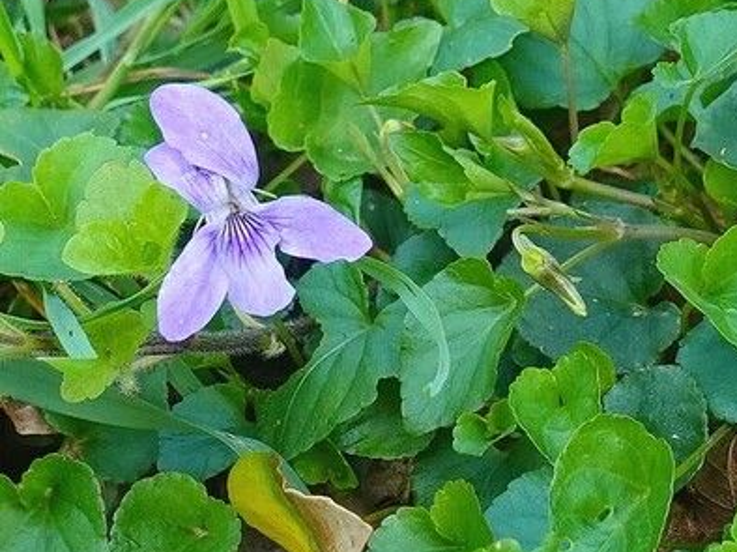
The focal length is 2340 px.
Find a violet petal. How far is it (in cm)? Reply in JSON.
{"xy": [191, 287], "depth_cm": 23.4}
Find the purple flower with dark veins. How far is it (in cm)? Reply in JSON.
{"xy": [232, 216], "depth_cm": 24.2}
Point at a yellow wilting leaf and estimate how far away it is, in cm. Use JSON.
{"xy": [305, 536], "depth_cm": 24.4}
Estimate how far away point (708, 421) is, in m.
0.246
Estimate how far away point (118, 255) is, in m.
0.232
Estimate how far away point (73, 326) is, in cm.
24.2
